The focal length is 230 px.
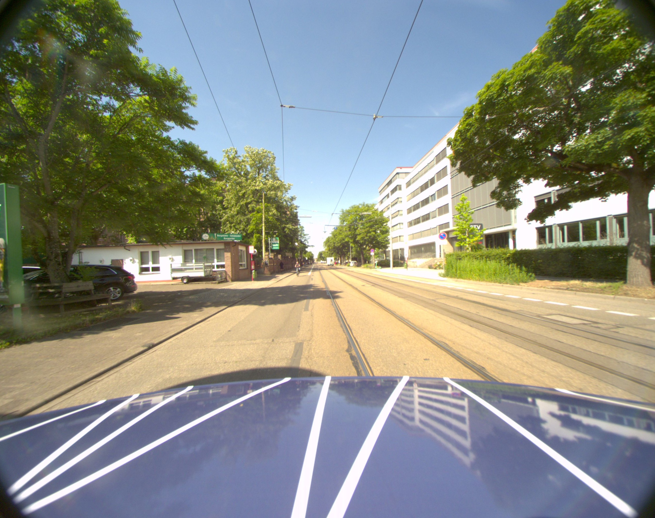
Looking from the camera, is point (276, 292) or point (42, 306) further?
point (276, 292)

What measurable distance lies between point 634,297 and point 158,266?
87.0ft

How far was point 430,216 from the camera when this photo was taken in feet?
145

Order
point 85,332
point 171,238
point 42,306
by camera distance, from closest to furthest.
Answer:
1. point 85,332
2. point 42,306
3. point 171,238

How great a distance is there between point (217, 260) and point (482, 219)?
31.3m

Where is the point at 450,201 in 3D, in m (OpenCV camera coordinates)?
(19.70, -9.78, 37.34)

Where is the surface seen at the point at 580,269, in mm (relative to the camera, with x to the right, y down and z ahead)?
(13470, 404, 12303)

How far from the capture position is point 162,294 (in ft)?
42.8

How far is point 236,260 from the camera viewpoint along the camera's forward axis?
20302mm

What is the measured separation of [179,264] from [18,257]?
1497cm

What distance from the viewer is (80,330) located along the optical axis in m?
5.90

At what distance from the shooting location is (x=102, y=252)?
18659 millimetres

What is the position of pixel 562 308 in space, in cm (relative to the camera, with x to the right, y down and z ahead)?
(688, 138, 677)

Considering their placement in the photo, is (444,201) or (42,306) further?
(444,201)

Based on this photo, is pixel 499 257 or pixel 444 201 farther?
pixel 444 201

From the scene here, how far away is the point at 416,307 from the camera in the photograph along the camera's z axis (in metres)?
7.71

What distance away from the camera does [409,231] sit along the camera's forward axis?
54.1 metres

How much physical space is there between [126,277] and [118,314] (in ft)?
13.4

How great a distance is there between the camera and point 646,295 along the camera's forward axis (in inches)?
280

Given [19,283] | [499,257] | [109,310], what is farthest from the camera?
[499,257]

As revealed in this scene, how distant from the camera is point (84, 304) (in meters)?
7.26

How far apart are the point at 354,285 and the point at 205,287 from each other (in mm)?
10285

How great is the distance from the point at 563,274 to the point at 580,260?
4.25 ft
